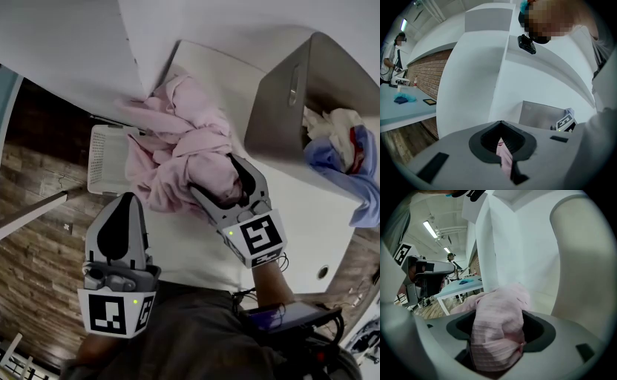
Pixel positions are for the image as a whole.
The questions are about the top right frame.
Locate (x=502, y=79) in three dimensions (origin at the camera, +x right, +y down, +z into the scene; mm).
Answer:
(28, -128, 465)

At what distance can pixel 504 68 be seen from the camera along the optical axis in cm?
46.7

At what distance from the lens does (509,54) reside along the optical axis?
0.47m

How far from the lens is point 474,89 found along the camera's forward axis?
10.73 inches

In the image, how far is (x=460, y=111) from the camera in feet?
0.89

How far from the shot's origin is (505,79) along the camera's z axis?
0.47 meters

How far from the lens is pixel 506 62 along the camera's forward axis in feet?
1.53

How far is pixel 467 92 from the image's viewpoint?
27.3 cm

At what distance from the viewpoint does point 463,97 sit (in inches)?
10.75

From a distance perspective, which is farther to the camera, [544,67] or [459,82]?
[544,67]

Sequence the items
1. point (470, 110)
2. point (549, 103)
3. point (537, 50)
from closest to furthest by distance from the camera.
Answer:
1. point (470, 110)
2. point (537, 50)
3. point (549, 103)

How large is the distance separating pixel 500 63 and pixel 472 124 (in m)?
0.36

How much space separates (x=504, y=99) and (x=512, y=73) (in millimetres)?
241

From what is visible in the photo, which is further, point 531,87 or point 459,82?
point 531,87

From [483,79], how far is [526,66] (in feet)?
1.42

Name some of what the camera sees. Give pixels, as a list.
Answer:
- basket [543,115]

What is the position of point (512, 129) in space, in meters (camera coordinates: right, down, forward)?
(0.020, 0.052, 0.076)

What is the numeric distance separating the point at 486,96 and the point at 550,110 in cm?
33.0
